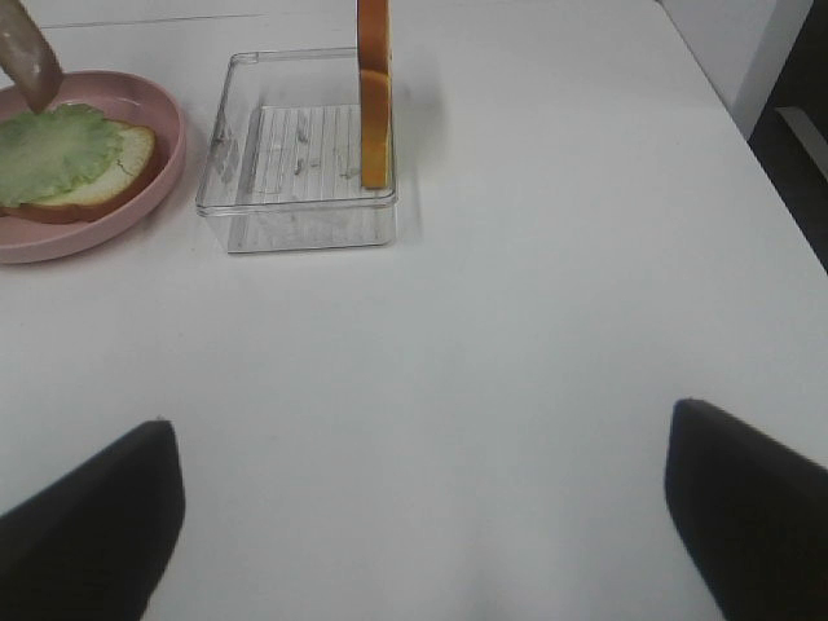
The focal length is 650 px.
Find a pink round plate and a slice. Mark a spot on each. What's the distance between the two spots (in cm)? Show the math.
Pink round plate: at (127, 97), depth ≈ 55.6 cm
Slice: at (133, 168), depth ≈ 48.2 cm
Gap in the image plane ≈ 8.3 cm
Depth gap = 55.6 - 48.2 = 7.4 cm
Distance = sqrt(gap in the image plane^2 + depth gap^2) = sqrt(8.3^2 + 7.4^2) = 11.1 cm
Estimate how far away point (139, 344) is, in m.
0.41
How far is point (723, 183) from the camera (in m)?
0.49
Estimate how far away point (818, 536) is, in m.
0.08
